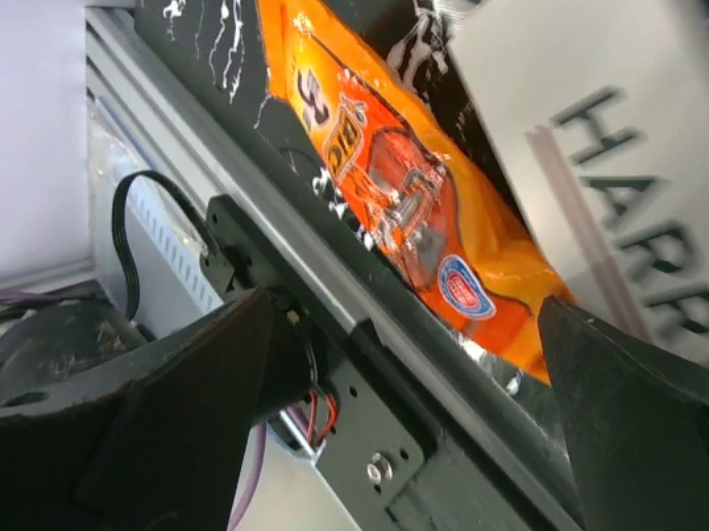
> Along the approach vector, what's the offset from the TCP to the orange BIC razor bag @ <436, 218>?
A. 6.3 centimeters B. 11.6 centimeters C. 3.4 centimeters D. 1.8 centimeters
C.
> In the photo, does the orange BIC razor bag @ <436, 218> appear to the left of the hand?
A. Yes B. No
B.
